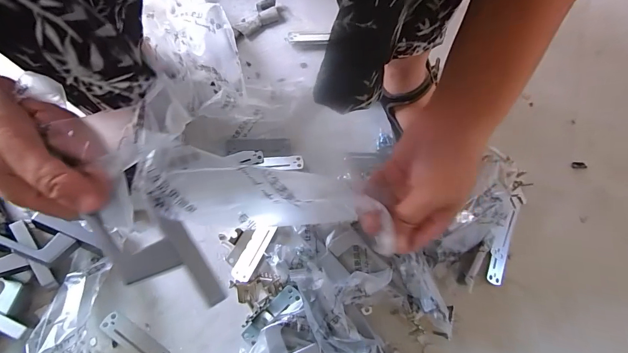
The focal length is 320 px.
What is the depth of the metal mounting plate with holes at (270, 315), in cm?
41.6
